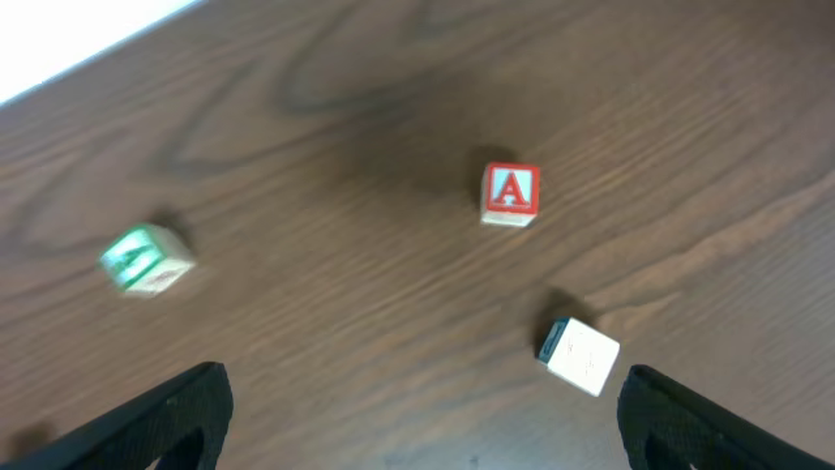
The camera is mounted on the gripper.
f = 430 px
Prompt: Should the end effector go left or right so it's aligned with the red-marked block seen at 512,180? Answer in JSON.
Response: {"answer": "right"}

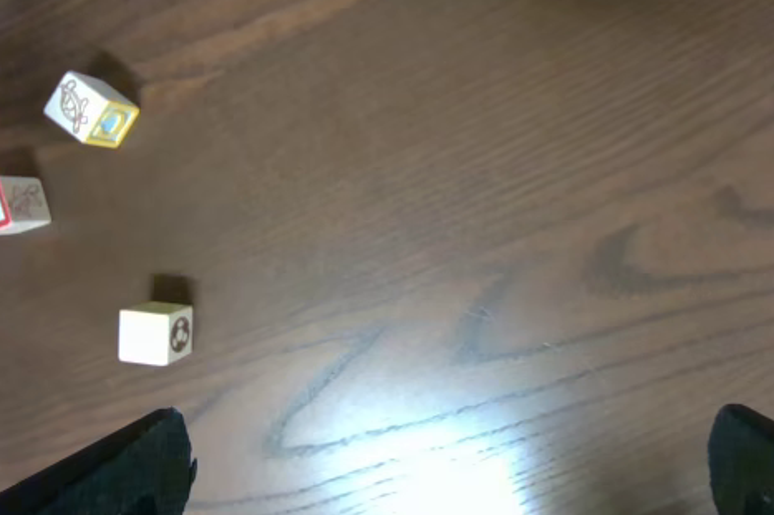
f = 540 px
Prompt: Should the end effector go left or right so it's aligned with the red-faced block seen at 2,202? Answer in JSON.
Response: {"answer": "left"}

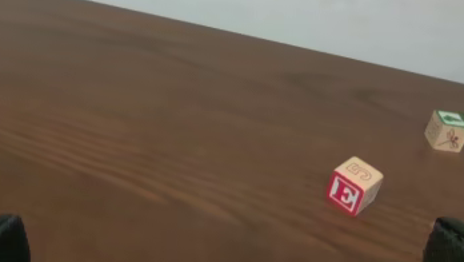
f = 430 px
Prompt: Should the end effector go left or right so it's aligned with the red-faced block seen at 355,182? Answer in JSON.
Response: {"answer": "right"}

